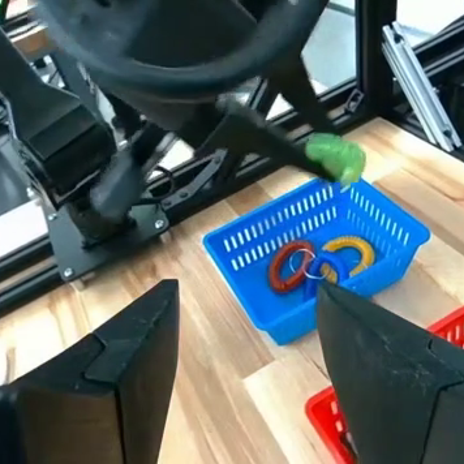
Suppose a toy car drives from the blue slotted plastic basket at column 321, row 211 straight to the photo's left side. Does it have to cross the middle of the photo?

yes

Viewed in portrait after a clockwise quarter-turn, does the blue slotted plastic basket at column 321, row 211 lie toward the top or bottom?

bottom

